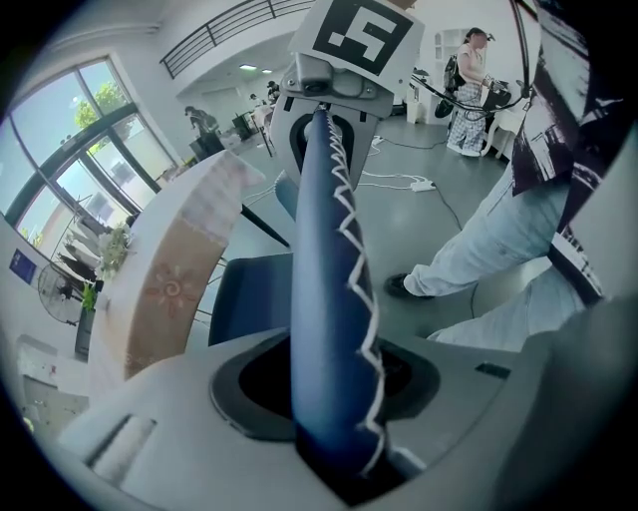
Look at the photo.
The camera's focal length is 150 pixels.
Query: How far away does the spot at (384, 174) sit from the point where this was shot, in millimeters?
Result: Its depth is about 1304 millimeters.
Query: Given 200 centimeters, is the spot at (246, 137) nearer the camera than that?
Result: No
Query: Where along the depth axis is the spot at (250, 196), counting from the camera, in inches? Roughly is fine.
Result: I'd say 64 inches.
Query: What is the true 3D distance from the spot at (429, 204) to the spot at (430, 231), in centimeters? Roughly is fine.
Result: About 28 centimeters.
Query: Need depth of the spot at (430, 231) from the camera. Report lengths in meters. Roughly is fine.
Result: That's 0.91 meters.
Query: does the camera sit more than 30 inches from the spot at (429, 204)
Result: Yes
